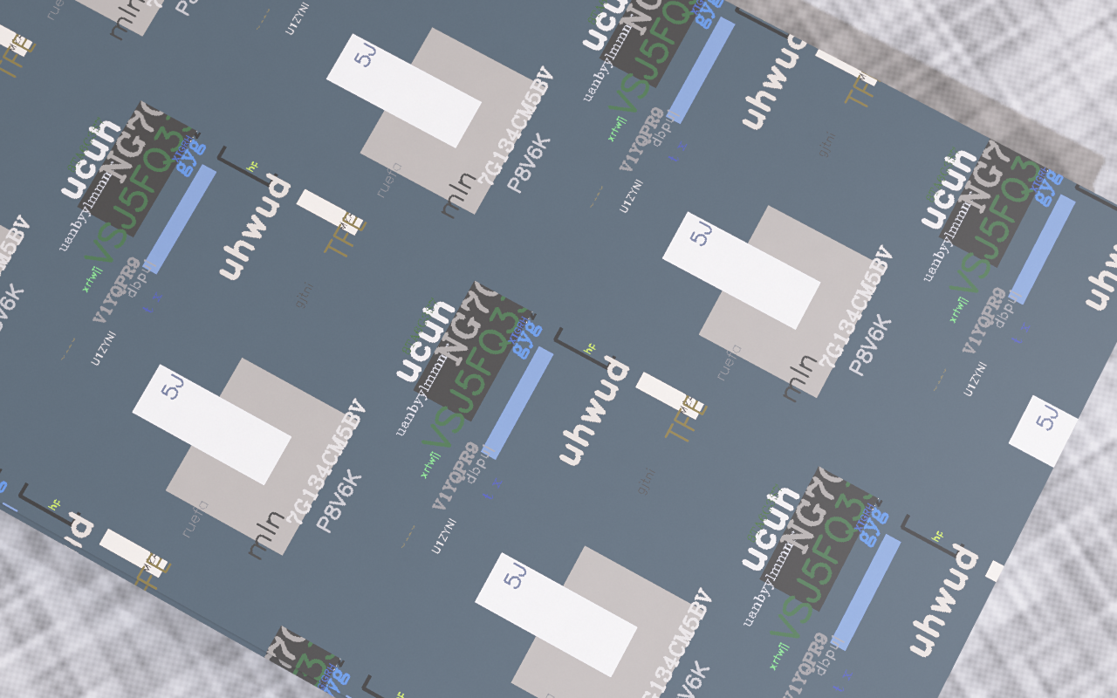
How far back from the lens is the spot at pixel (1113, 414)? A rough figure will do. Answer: 260 mm
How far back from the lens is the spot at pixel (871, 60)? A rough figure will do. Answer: 268 mm
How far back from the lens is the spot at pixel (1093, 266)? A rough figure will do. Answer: 241 mm
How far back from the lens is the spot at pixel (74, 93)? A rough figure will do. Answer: 245 mm
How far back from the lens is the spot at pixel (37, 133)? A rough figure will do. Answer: 244 mm
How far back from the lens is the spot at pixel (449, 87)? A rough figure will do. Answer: 245 mm
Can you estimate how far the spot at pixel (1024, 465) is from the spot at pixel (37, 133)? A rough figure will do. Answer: 157 mm
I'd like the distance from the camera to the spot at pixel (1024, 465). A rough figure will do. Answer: 237 mm
